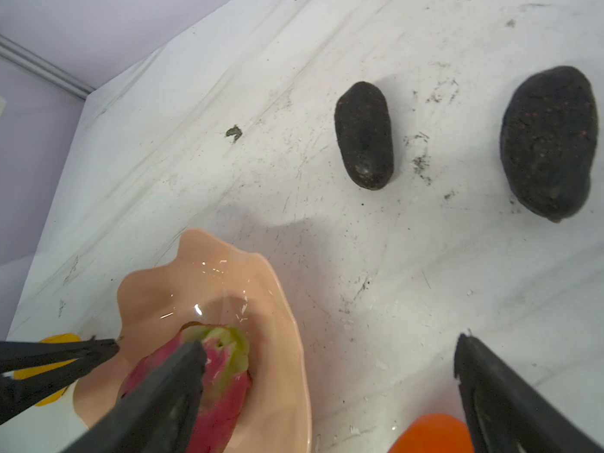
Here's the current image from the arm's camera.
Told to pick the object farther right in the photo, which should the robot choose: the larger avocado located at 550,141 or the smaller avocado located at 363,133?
The larger avocado
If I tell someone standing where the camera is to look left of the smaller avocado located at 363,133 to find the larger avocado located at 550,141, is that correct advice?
No
